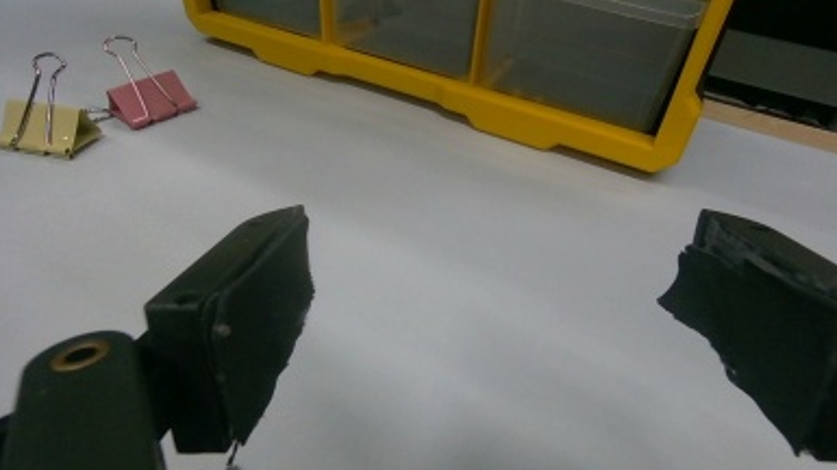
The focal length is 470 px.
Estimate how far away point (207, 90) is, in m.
0.332
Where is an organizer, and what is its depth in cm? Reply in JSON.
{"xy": [551, 40], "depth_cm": 27.8}
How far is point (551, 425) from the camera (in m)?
0.162
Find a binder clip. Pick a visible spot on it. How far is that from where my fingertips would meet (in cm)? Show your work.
Where the fingertips would meet: at (486, 236), depth ≈ 11.2 cm
Binder clip: at (146, 101), depth ≈ 28.9 cm
Ahead = object depth - fingertip depth = 28.9 - 11.2 = 17.7 cm
Right of the fingertips ≈ -19.5 cm
Down from the fingertips ≈ -7.2 cm
Total distance = sqrt(ahead^2 + right^2 + down^2) = sqrt(17.7^2 + (-19.5)^2 + (-7.2)^2) = 27.3 cm
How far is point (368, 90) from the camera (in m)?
0.354
